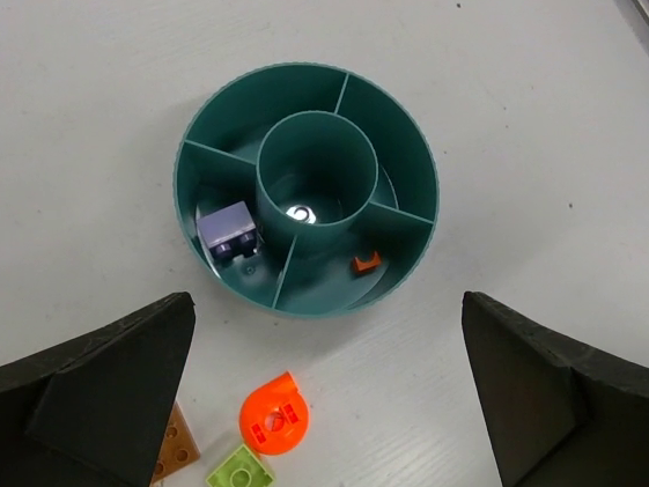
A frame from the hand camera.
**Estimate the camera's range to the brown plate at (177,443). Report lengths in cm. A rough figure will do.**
29 cm

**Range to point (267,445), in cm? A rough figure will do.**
30 cm

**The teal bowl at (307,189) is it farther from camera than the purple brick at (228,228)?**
Yes

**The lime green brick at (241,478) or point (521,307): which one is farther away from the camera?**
Point (521,307)

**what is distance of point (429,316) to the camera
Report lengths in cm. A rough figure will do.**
34 cm

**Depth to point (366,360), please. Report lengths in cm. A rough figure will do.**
33 cm

